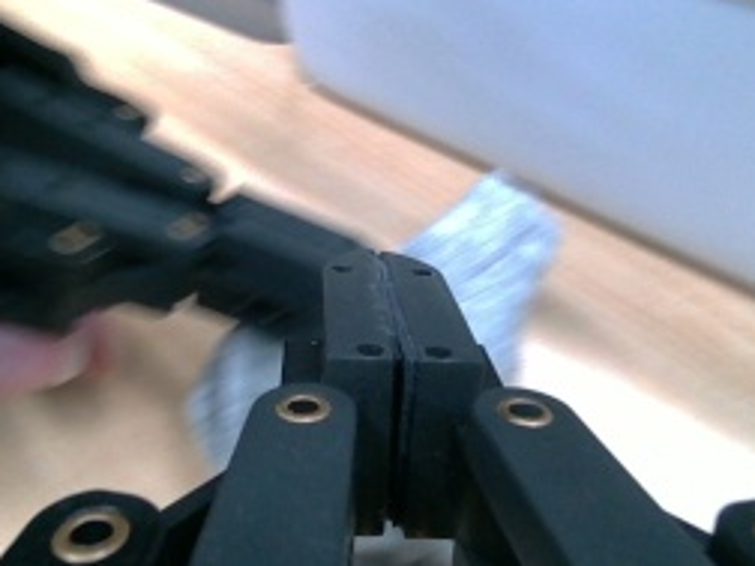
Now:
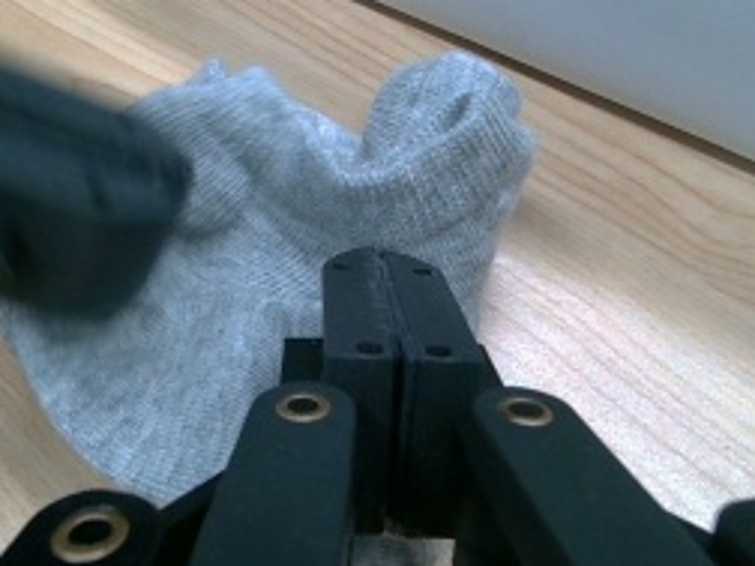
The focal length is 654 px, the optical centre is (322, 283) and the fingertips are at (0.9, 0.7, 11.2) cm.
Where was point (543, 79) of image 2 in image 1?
[596, 221]
